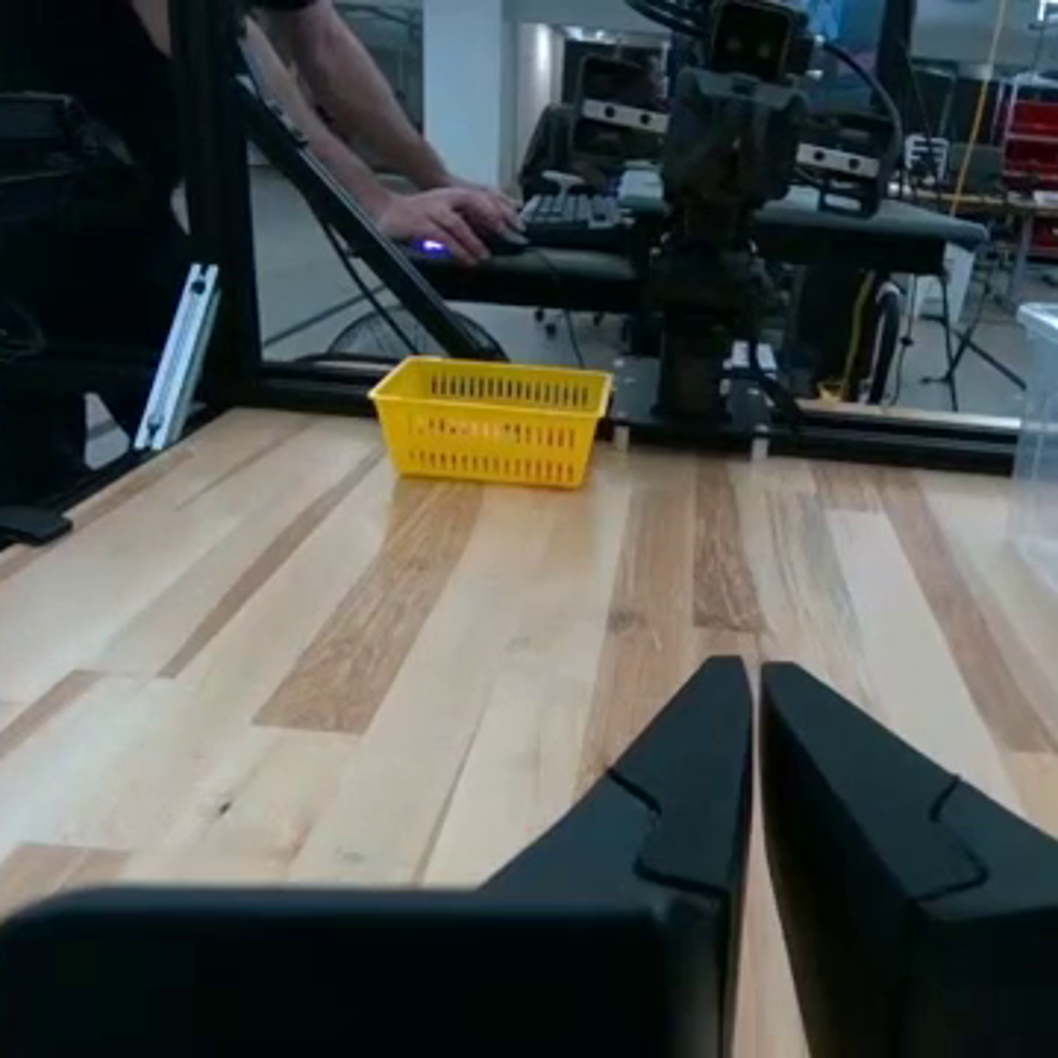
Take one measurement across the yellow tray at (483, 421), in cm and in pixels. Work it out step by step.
Real size ≈ 14.1 cm
Opposite edges: (379, 413), (595, 430)
Size in the image = √((595 - 379)² + (430 - 413)²) = 217 px
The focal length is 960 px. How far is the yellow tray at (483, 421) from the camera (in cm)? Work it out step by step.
Distance = focal length · real size / size in the image = 960 · 14.1 / 217 = 62.4 cm
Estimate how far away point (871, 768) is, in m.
0.077
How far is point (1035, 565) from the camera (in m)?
0.591
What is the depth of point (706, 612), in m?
0.502
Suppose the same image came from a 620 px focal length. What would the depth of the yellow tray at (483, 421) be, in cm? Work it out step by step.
Distance = focal length · real size / size in the image = 620 · 14.1 / 217 = 40.3 cm
